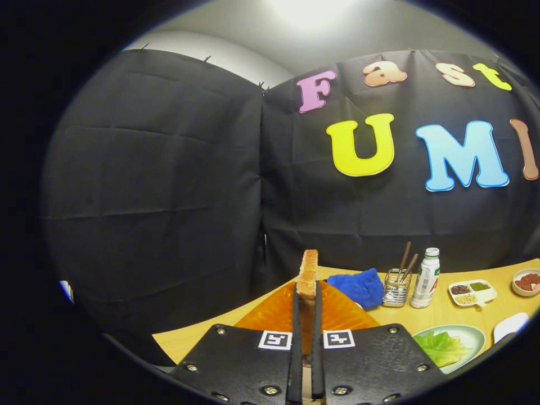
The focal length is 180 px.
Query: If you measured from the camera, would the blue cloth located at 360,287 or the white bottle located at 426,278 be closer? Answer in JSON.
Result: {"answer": "white bottle"}
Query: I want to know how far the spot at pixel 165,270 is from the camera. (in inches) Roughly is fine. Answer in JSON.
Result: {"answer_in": 26}
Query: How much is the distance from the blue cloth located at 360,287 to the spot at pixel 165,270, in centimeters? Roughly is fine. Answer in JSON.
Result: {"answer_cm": 74}
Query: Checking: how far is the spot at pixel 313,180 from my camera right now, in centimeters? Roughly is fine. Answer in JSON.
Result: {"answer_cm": 84}
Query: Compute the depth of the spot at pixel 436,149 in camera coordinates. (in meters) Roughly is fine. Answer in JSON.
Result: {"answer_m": 0.44}
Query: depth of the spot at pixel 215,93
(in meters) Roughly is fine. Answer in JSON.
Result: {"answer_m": 0.86}
